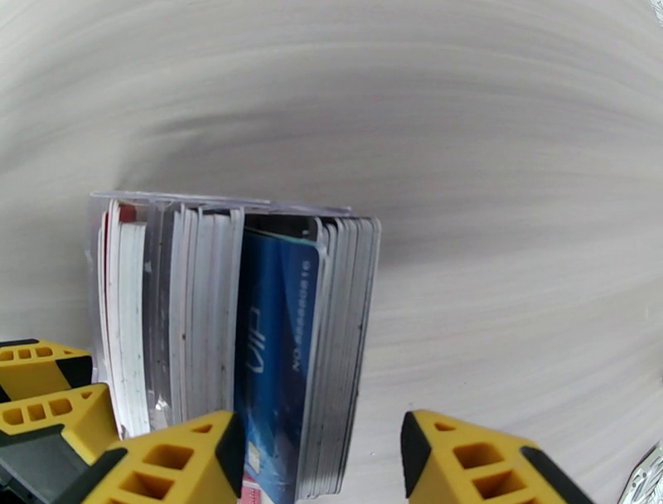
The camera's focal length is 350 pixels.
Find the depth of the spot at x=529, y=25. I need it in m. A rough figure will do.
0.16 m
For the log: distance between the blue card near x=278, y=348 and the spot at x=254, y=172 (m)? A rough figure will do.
0.09 m
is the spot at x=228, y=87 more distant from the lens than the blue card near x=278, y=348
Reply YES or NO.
YES
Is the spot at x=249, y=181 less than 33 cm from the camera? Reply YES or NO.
YES
